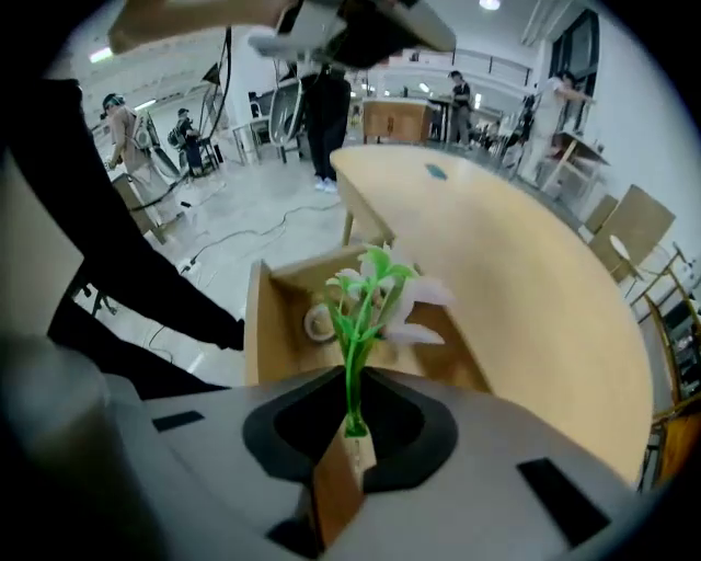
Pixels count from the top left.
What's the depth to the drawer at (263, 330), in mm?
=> 144 mm
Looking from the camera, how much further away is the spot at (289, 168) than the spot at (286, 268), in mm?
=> 1680 mm
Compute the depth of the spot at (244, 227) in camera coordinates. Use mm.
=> 982 mm
